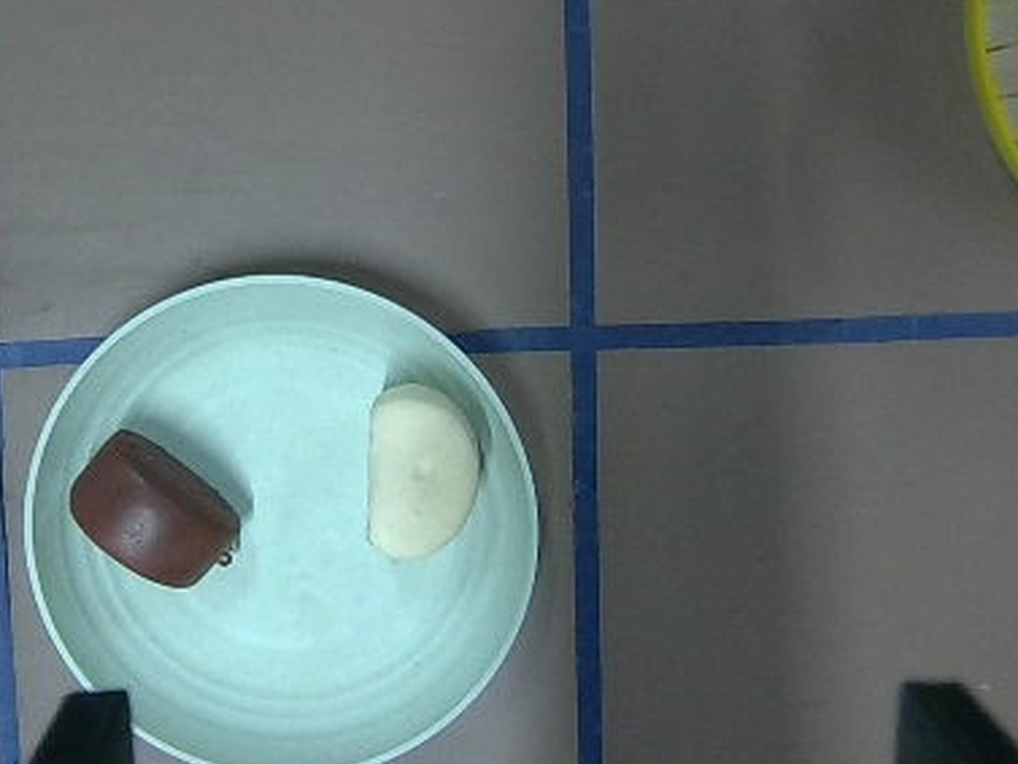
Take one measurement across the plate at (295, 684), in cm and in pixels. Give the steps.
Actual span ≈ 20.1 cm
Edge pixels: (25, 529), (538, 529)
Span in the image = 538 − 25 = 513 px
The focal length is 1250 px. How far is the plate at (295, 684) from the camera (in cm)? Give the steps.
Depth = focal length × actual span ÷ span in the image = 1250 × 20.1 ÷ 513 = 49.0 cm
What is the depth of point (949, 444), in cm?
50.0
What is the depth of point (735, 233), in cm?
49.7
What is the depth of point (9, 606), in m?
0.520
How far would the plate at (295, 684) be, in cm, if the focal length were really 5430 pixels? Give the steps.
Depth = focal length × actual span ÷ span in the image = 5430 × 20.1 ÷ 513 = 212.8 cm
